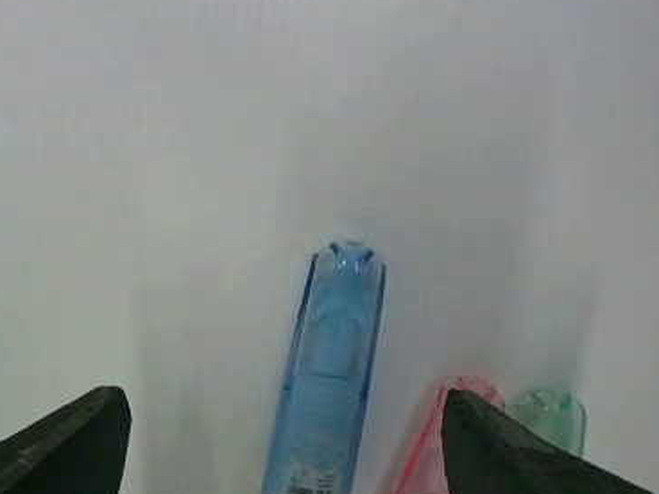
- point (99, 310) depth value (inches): 7.8
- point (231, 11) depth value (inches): 6.9
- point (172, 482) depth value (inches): 8.4
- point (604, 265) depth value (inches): 7.6
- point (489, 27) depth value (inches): 7.0
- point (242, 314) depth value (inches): 7.8
